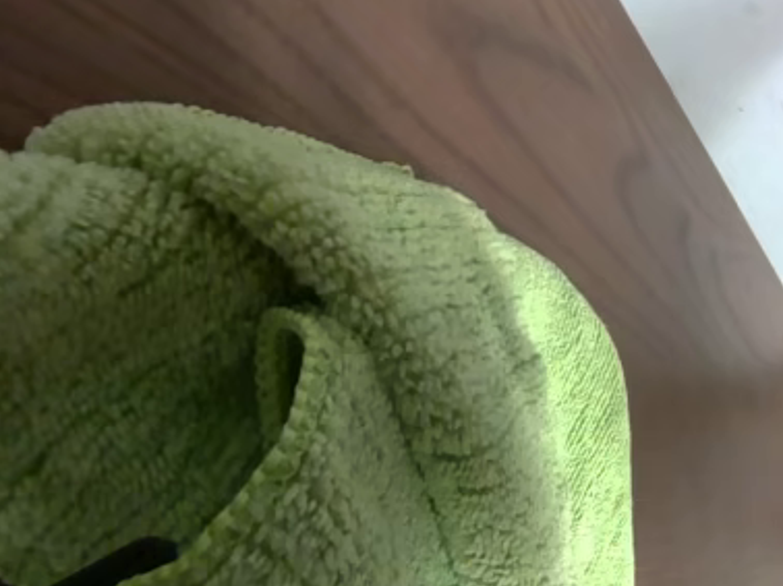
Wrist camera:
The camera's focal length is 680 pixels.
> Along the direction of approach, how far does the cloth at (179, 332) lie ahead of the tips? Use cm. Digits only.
1.4
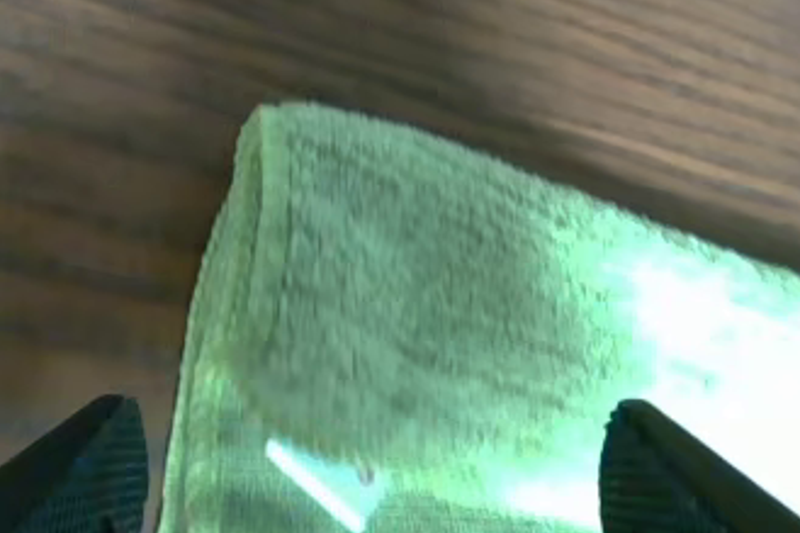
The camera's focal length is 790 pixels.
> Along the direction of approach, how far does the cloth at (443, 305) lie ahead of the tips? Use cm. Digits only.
4.5
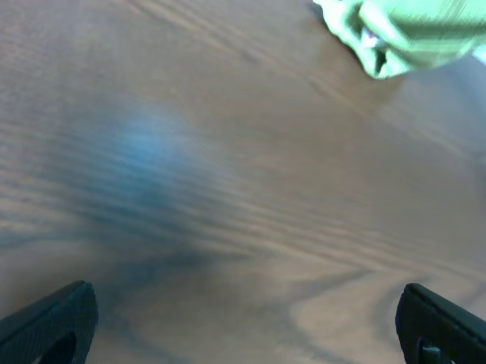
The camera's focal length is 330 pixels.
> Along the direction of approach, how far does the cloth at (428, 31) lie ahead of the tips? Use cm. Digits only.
31.0
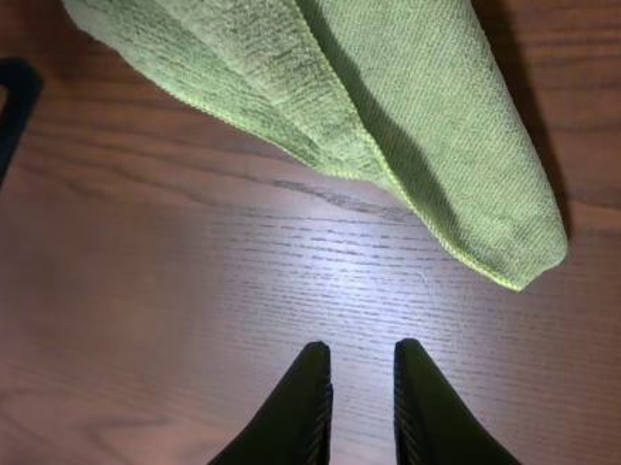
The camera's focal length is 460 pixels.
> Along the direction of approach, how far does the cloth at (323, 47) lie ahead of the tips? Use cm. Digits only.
12.5
